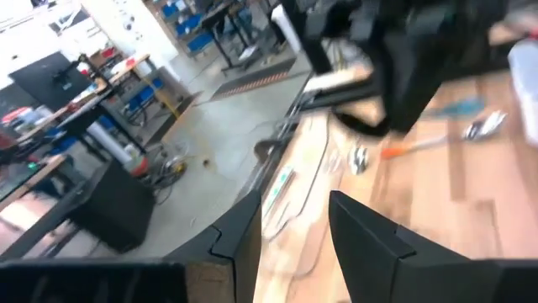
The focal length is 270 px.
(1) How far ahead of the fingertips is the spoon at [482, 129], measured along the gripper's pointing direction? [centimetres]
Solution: Approximately 28.5 centimetres.
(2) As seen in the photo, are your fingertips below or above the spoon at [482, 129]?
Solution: In the photo, the fingertips are below the spoon at [482, 129].
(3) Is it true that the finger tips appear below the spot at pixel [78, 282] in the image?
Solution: No.
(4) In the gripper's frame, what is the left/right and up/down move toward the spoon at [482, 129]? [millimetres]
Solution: It's 296 millimetres right and 44 millimetres down.
